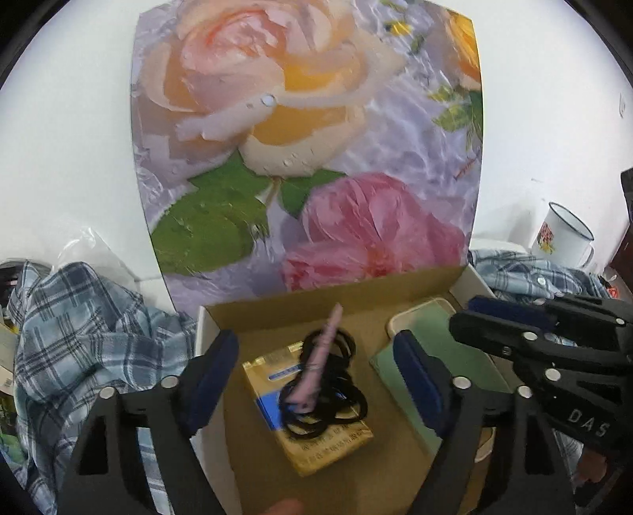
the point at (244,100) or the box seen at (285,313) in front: point at (244,100)
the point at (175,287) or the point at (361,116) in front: point at (361,116)
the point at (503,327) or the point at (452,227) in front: point at (503,327)
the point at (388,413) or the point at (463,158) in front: point at (388,413)
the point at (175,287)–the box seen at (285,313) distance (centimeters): 10.1
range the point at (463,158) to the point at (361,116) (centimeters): 10.1
